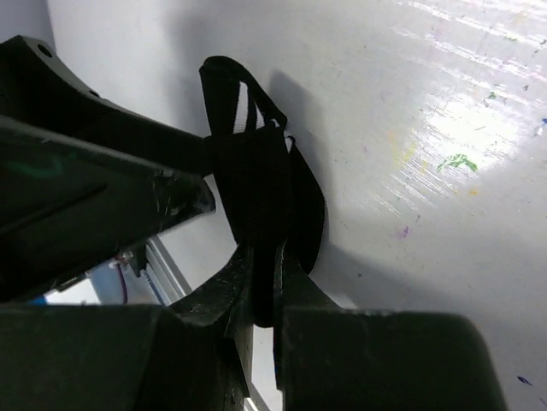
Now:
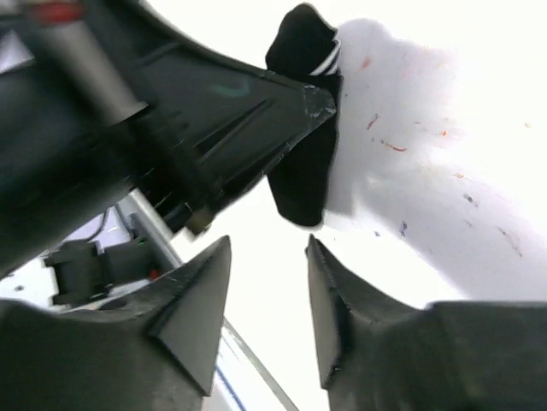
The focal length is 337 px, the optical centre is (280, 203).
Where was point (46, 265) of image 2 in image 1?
out of view
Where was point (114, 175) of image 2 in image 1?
moved
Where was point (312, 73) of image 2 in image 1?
moved
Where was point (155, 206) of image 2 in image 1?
moved
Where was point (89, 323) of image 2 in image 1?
on the gripper
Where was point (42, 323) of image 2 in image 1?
on the gripper
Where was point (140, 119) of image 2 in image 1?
out of view
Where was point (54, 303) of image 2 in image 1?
out of view
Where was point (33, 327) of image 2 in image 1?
on the gripper
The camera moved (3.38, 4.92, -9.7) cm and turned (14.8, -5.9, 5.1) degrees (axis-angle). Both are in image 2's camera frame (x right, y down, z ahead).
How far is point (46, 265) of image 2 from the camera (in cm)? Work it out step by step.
Same point in image 1: out of view, so can't triangulate
Depth ≈ 40.0 cm
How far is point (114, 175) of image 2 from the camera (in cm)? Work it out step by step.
Same point in image 1: it moved, so can't triangulate
Depth ≈ 11.6 cm
